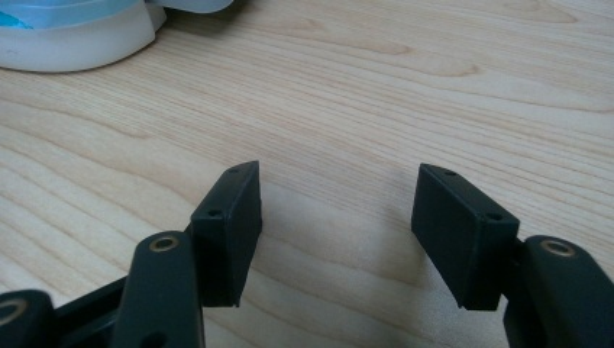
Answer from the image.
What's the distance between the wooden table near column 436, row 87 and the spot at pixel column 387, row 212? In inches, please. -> 2.7
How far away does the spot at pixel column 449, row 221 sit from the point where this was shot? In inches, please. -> 2.9
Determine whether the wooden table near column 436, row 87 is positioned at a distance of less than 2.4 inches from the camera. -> nope
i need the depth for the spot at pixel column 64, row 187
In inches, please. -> 4.5
